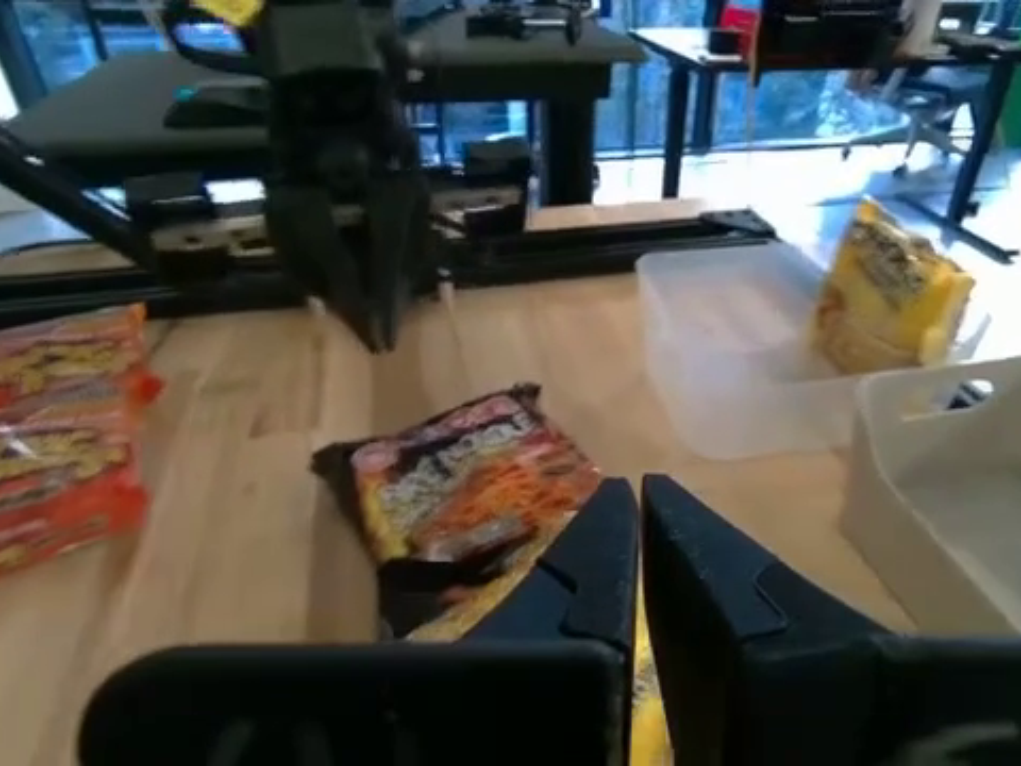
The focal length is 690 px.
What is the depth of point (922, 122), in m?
3.657
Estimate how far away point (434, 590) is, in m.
0.307
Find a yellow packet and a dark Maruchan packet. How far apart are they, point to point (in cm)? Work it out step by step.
Yellow packet: pixel (896, 288), depth ~ 43.2 cm
Dark Maruchan packet: pixel (462, 488), depth ~ 34.7 cm
Offset across the image ~ 28.2 cm
Depth offset = 43.2 - 34.7 = 8.5 cm
Straight-line distance = sqrt(offset across the image**2 + depth offset**2) = sqrt(28.2**2 + 8.5**2) = 29.5 cm
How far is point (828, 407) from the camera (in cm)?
40.3
